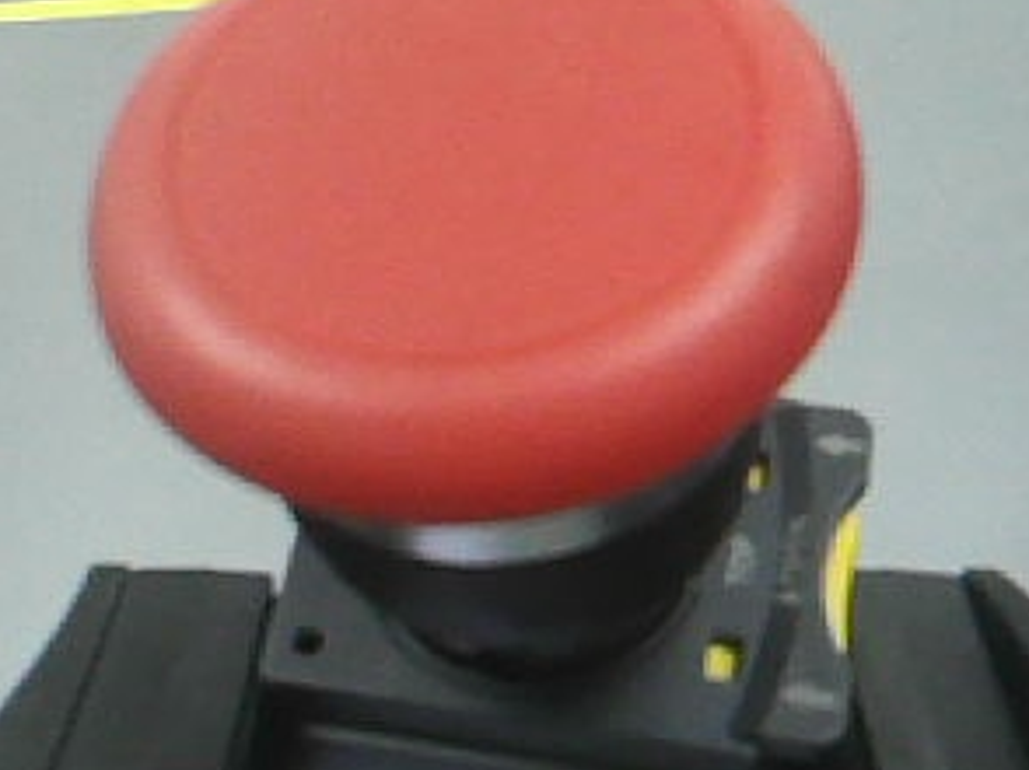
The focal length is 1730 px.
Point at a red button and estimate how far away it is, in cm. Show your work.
Position in the image: (481, 208)
Edge pixels: (93, 244), (864, 180)
Apparent size = √((864 − 93)² + (244 − 180)²) = 774 px
Actual size ≈ 4.0 cm
Distance from the camera = focal length × actual size / apparent size = 1730 × 4.0 / 774 = 8.9 cm
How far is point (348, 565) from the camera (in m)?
0.096
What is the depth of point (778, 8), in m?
0.096
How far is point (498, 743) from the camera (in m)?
0.100
